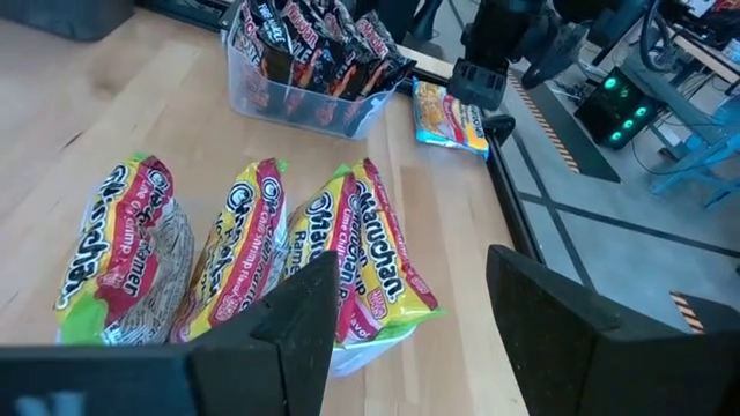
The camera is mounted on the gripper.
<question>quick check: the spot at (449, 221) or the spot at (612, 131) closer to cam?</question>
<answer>the spot at (449, 221)</answer>
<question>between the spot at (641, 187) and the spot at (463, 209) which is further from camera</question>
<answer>the spot at (641, 187)</answer>
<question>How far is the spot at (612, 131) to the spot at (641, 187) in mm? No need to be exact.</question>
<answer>approx. 640 mm</answer>
